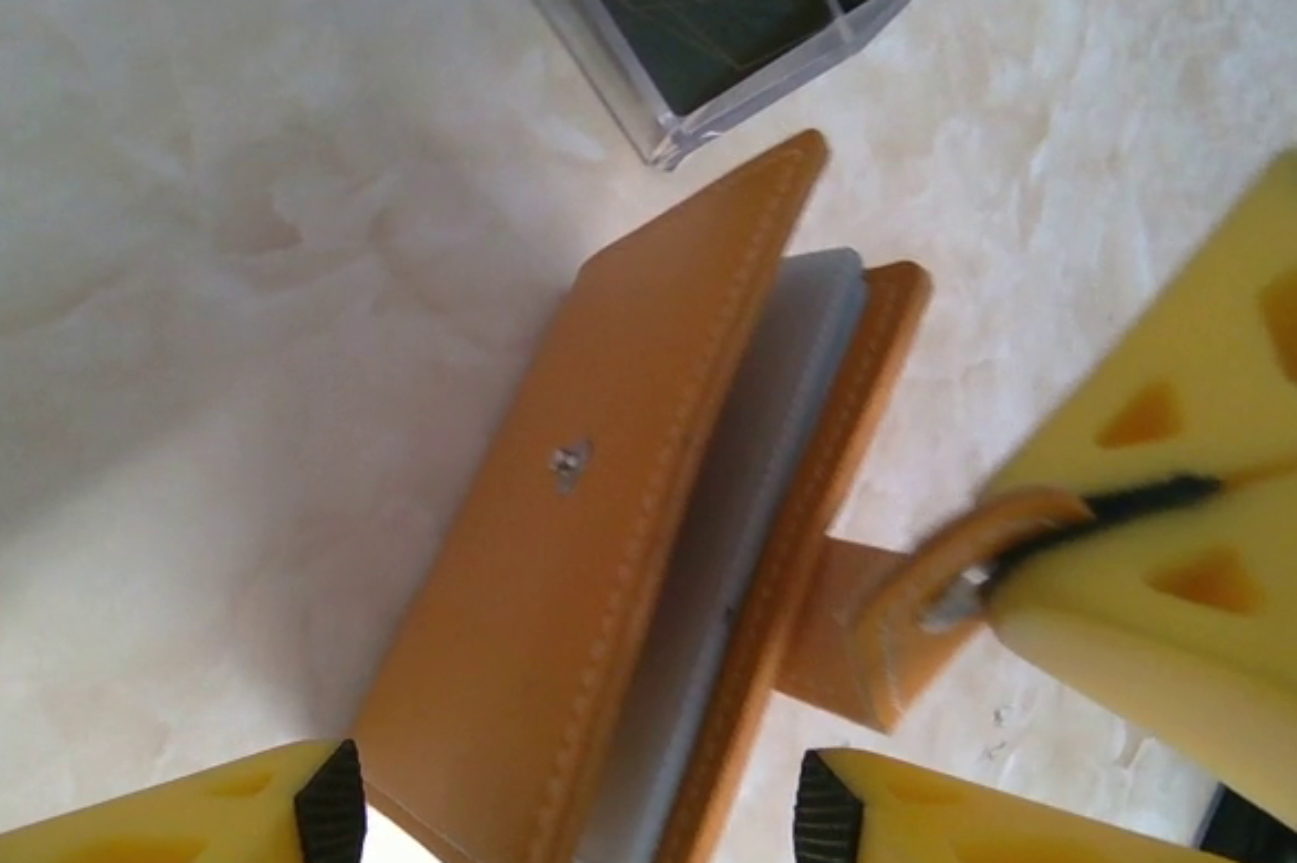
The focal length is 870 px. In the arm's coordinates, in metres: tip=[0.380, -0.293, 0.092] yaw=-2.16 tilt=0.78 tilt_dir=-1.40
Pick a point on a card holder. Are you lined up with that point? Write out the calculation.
Card holder: pixel (488, 722)
Going straight down, the gripper lands at: (550, 773)
Offset right in the image ≈ 0.001 m
Offset up in the image ≈ 0.003 m
Image right, in the arm's axes = (cos(yaw), sin(yaw)) = (cos(-2.16), sin(-2.16)) = (-0.556, -0.831)
Image up, in the arm's axes = (-sin(yaw), cos(yaw)) = (0.831, -0.556)
Move = offset right × image right + offset up × image up = 0.001 × (-0.556, -0.831) + 0.003 × (0.831, -0.556) = (0.002, -0.002) m
New position = tip + move = (0.380, -0.293) + (0.002, -0.002) = (0.382, -0.295) m
Length of the move = √(0.002² + (-0.002)²) = 0.003 m
Lined up (within 0.02 m)? 0.003 < 0.02, so yes
